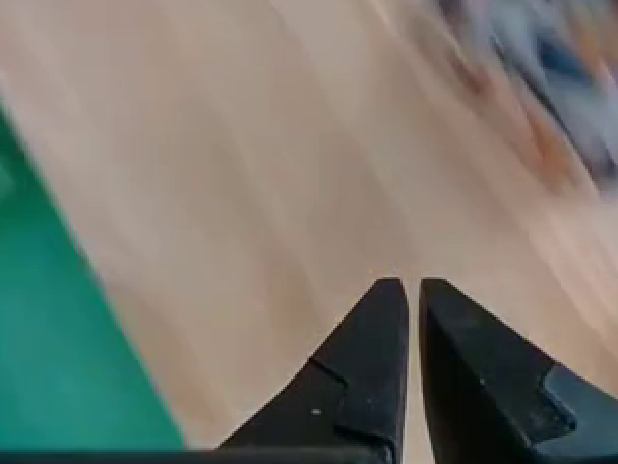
As for point (151, 121) and point (151, 408), the farther away is point (151, 408).
As for point (600, 108) and point (98, 365), the farther away is point (98, 365).
Measured point to point, point (98, 365) and point (151, 121) are 169 mm apart.
The range from the camera to point (220, 92) is 179 mm.
Measured from the camera, point (279, 165) is 180 mm away.
